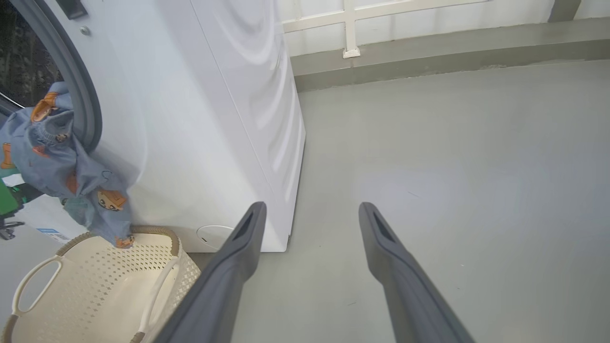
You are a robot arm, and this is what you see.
Distance to the basket at (110, 281) exceeds distance to the clothes at (62, 157) by how much?
=> About 0.198 m
How far back from the lens is the grey gasket at (88, 104)?
=> About 0.263 m
Work out how far the white railing at (350, 28) is from the camera's viewpoint.
=> About 0.850 m
